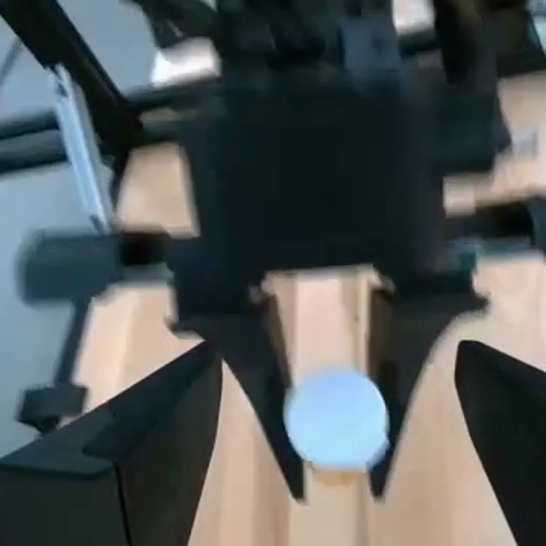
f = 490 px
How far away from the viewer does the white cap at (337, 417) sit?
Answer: 12.4 cm
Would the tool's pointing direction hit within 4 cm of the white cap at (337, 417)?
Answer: yes
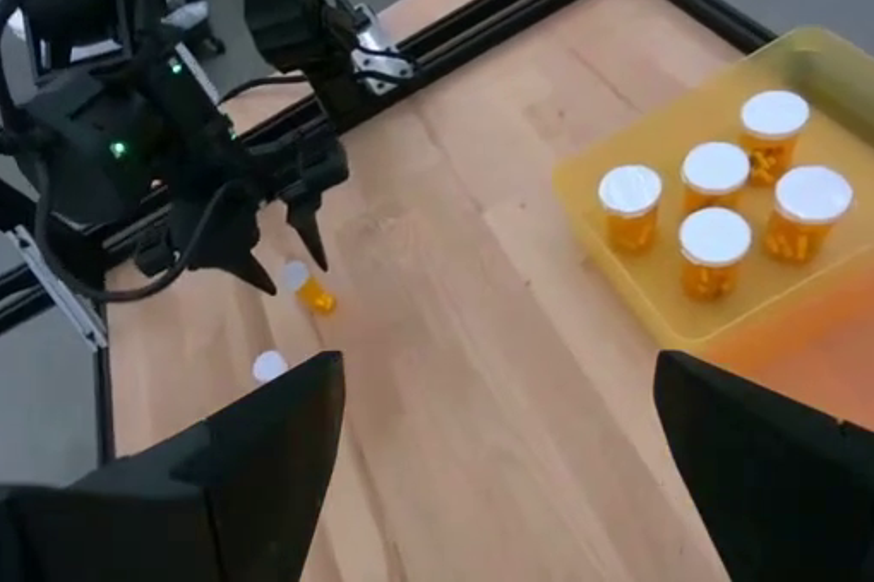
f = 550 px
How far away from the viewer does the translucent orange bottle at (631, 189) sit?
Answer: 41.6 cm
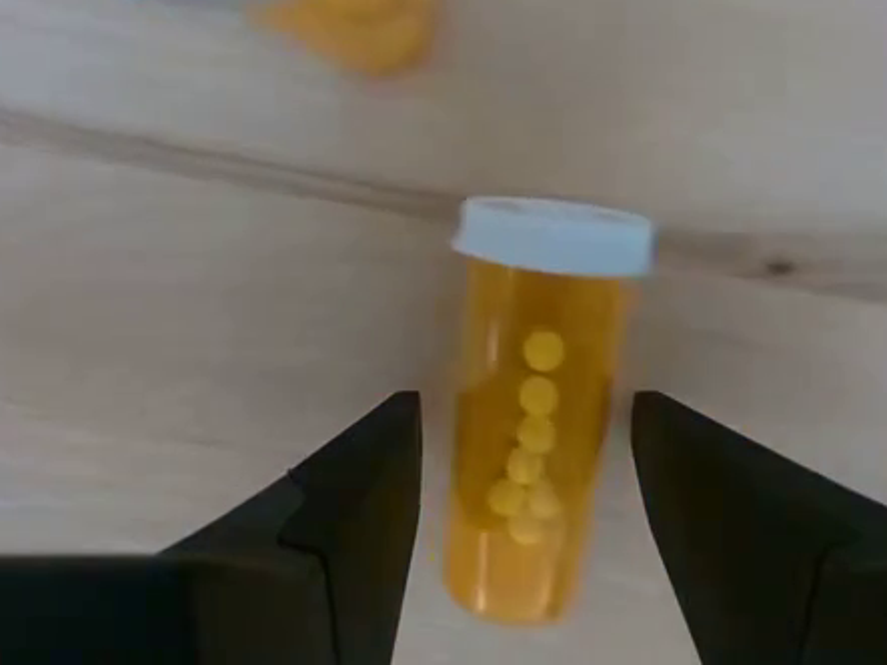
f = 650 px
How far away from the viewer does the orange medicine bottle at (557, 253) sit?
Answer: 9.2 cm
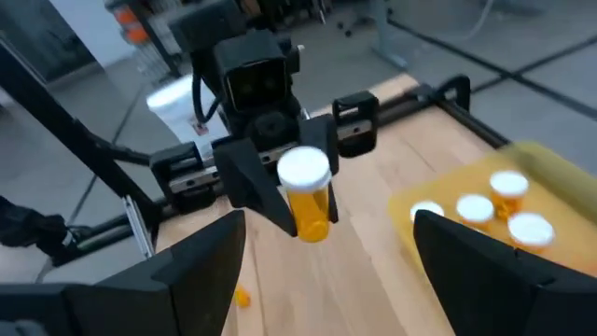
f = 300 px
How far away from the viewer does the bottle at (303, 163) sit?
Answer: 15.3 cm
